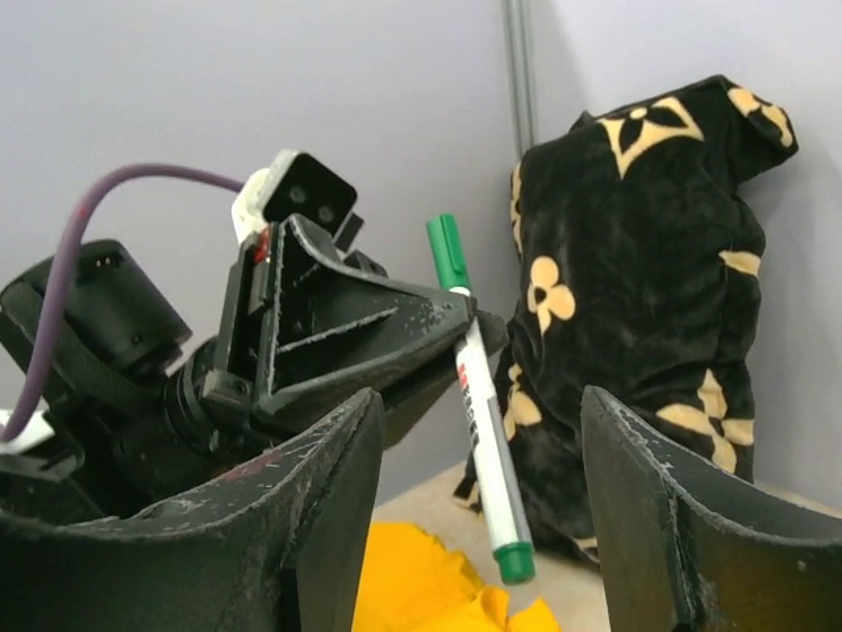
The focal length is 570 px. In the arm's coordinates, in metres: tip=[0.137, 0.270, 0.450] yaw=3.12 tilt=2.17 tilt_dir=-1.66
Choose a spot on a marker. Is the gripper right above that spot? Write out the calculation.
Marker: at (504, 512)
Where the gripper would land: (492, 480)
Offset right in the picture ≈ 0.002 m
Offset up in the picture ≈ -0.008 m
Picture right, in the arm's axes = (cos(yaw), sin(yaw)) = (cos(3.12), sin(3.12)) = (-1.000, 0.022)
Picture up, in the arm's axes = (-sin(yaw), cos(yaw)) = (-0.022, -1.000)
Move = offset right × picture right + offset up × picture up = 0.002 × (-1.000, 0.022) + (-0.008) × (-0.022, -1.000) = (-0.002, 0.008) m
New position = tip + move = (0.137, 0.270) + (-0.002, 0.008) = (0.135, 0.278) m
Length of the move = √((-0.002)² + 0.008²) = 0.008 m
Lined up (within 0.02 m)? 0.008 < 0.02, so yes
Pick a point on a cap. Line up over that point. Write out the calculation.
Cap: at (442, 229)
Where the gripper would land: (492, 480)
Offset right in the picture ≈ -0.014 m
Offset up in the picture ≈ 0.083 m
Picture right, in the arm's axes = (cos(yaw), sin(yaw)) = (cos(3.12), sin(3.12)) = (-1.000, 0.022)
Picture up, in the arm's axes = (-sin(yaw), cos(yaw)) = (-0.022, -1.000)
Move = offset right × picture right + offset up × picture up = -0.014 × (-1.000, 0.022) + 0.083 × (-0.022, -1.000) = (0.012, -0.083) m
New position = tip + move = (0.137, 0.270) + (0.012, -0.083) = (0.149, 0.187) m
Length of the move = √(0.012² + (-0.083)²) = 0.084 m
Lined up already (within 0.02 m)? 0.084 ≥ 0.02, so no
